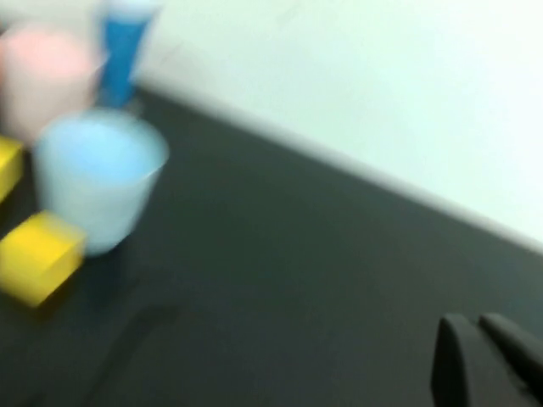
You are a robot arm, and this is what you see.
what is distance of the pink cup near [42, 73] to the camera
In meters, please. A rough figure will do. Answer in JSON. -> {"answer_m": 0.42}
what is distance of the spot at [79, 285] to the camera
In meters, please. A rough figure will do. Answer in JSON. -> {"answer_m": 0.36}
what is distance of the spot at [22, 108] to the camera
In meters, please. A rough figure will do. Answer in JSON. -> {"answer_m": 0.44}
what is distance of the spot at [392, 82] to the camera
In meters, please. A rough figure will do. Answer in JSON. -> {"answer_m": 0.56}
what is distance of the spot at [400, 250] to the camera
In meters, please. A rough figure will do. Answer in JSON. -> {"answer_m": 0.53}
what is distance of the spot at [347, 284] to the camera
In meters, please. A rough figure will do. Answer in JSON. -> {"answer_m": 0.46}
